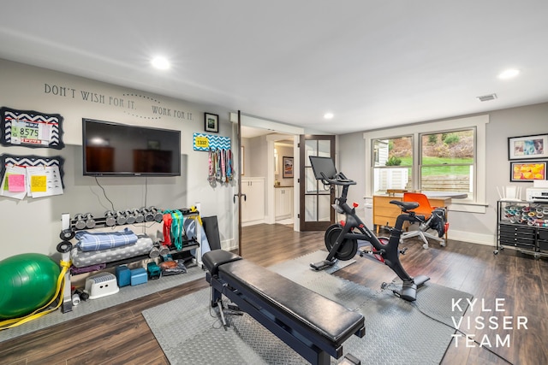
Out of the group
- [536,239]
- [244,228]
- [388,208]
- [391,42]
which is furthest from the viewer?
[244,228]

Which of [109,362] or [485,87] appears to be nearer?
[109,362]

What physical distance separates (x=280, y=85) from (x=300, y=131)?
2.42 meters

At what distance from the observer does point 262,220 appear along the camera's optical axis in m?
6.46

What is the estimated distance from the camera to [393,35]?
190 cm

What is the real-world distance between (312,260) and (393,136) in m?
3.43

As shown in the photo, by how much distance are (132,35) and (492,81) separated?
3.73m

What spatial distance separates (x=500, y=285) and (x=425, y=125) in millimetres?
3191

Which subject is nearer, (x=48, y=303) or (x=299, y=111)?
(x=48, y=303)

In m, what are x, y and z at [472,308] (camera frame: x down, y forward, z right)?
(1.14, 2.22, 1.80)

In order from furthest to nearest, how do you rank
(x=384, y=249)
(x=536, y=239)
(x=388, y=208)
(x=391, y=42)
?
(x=388, y=208) > (x=536, y=239) > (x=384, y=249) > (x=391, y=42)

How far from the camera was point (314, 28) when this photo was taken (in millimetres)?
1823

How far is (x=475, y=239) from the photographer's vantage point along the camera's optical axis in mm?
4305

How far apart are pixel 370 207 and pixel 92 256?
5.10m

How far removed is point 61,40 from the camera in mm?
1961

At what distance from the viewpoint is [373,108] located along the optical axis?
13.0 feet

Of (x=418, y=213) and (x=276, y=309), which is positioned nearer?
(x=276, y=309)

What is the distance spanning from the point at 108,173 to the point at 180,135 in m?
0.93

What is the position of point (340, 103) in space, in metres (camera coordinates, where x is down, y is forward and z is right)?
(-1.18, 3.68, 1.00)

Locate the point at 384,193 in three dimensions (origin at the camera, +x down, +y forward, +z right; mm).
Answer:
(250, 5516, 2492)

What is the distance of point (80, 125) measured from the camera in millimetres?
2646

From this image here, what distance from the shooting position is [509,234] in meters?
3.62

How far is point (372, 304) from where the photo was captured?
2289 millimetres
